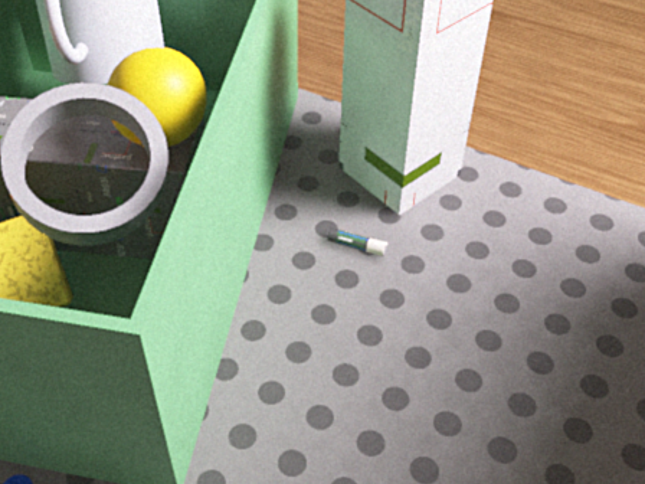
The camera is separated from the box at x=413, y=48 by 55.0 cm.
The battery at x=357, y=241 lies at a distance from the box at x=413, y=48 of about 15.6 cm.
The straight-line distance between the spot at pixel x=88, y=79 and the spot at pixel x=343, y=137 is 20.3 cm.
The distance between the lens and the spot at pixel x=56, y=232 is 47.7 cm.
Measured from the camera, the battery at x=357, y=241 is 63.7 cm away.
